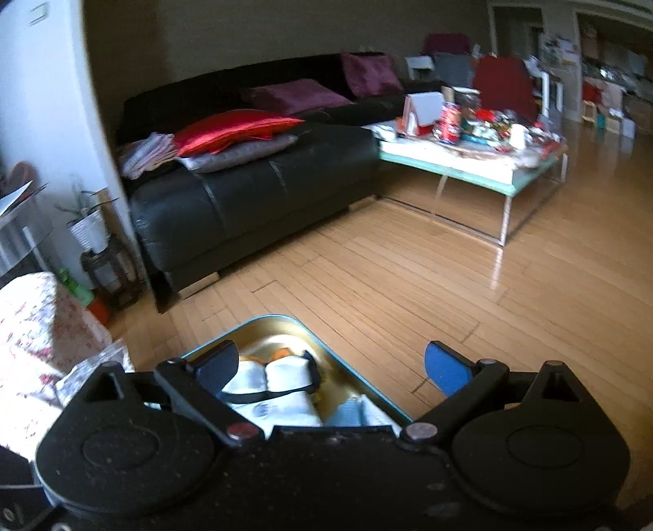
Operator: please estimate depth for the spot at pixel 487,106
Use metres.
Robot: About 2.161 metres.
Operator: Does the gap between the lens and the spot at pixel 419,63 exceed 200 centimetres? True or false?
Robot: true
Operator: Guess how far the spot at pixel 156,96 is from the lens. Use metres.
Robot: Around 1.552 metres.
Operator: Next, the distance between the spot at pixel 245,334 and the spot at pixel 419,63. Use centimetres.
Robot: The distance is about 359.0 centimetres.
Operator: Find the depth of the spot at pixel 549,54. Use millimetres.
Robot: The spot at pixel 549,54 sits about 2838 millimetres away.
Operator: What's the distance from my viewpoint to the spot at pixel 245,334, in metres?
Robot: Maybe 0.254 metres.
